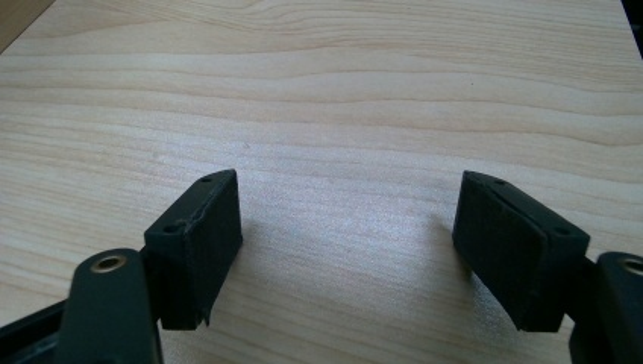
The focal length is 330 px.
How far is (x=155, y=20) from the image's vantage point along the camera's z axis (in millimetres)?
155

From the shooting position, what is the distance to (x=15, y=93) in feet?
0.44

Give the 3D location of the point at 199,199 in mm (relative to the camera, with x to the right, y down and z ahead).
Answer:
(-26, 4, 72)

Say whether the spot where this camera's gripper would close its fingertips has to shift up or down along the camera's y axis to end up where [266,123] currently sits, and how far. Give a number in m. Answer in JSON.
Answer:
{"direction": "up", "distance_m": 0.029}

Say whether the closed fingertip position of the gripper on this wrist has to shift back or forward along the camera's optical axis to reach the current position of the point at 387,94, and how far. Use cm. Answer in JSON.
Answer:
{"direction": "forward", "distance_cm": 2.1}

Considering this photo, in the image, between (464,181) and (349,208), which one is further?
(349,208)

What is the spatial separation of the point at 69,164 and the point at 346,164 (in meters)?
0.10

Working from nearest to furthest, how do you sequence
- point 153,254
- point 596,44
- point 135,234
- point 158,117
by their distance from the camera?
point 153,254 → point 135,234 → point 158,117 → point 596,44

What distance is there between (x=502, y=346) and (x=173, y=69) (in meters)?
0.15

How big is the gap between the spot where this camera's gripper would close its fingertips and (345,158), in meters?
0.02

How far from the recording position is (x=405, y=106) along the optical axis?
130 millimetres

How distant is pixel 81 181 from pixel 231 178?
2.71 inches

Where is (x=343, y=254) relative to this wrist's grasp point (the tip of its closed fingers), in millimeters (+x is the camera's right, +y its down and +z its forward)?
(-2, 16, -10)

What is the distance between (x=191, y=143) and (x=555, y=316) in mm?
117

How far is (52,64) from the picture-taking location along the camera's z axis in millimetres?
141

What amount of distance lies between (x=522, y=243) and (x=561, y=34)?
138 mm

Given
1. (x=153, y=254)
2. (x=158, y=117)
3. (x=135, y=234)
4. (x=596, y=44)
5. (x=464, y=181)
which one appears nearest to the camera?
(x=153, y=254)

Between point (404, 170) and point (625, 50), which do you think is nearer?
point (404, 170)

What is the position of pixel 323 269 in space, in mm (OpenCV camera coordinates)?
(1, 27, 100)

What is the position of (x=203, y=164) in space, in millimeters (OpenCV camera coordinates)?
(-42, -6, 117)

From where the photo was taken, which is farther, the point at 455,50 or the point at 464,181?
the point at 455,50

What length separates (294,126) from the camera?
0.12 metres

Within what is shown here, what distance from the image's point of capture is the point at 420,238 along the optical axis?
0.10 metres

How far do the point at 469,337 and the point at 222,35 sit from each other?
15.2cm

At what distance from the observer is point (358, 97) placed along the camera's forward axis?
13.2 centimetres

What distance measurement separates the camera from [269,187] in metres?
0.11

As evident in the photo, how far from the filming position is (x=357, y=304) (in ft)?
0.31
